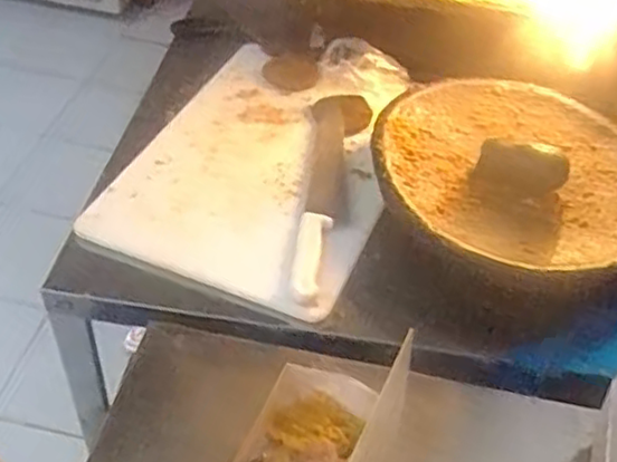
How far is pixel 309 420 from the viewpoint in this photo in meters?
0.67

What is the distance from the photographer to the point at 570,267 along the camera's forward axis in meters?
0.77

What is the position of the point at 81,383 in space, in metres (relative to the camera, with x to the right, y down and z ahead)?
(-0.257, 0.172, 0.868)

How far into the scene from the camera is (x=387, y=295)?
0.79m

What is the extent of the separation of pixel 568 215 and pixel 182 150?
1.522 ft

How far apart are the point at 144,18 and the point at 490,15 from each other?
1792 mm

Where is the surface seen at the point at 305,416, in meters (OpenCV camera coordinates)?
(-0.002, 0.165, 0.674)

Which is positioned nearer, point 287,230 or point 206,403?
point 206,403

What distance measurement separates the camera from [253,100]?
3.312ft

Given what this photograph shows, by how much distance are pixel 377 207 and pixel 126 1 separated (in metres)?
1.99

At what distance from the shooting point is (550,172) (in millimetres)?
877

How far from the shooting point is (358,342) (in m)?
0.77

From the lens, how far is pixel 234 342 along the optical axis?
75.6 centimetres

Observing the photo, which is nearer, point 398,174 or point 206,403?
point 206,403

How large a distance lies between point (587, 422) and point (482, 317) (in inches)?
5.55

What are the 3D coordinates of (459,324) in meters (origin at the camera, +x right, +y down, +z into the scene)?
(0.156, 0.096, 0.776)

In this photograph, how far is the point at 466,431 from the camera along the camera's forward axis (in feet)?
2.32

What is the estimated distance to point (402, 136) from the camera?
89.8 centimetres

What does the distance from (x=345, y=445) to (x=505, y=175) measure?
40.2cm

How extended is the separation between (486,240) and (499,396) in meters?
0.16

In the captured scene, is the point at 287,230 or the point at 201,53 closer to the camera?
the point at 287,230

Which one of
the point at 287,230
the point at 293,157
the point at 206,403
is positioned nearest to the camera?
the point at 206,403

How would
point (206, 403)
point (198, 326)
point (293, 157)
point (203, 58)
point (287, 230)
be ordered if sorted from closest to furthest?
point (206, 403)
point (198, 326)
point (287, 230)
point (293, 157)
point (203, 58)
